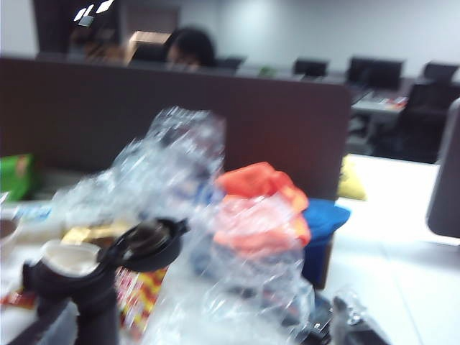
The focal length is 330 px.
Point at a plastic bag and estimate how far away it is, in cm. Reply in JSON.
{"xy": [159, 176], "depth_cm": 55.0}
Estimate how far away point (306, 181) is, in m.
0.760
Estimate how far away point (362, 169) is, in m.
1.266
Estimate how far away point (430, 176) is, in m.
1.269
